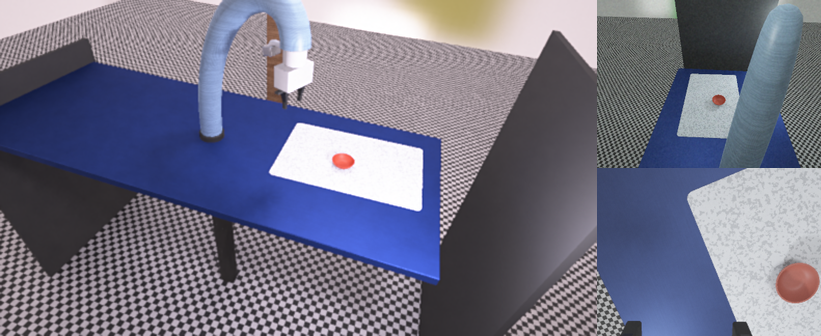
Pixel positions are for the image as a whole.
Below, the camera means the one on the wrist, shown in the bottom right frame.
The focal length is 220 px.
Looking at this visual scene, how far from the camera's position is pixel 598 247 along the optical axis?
389 millimetres

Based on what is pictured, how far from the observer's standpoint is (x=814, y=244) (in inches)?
16.33

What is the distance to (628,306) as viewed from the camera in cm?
42.5

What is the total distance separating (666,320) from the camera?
0.439m

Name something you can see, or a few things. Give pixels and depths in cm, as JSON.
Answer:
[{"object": "bowl", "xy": [797, 283], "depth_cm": 42.9}]

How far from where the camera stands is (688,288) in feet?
1.389

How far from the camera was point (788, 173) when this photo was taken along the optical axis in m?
0.377
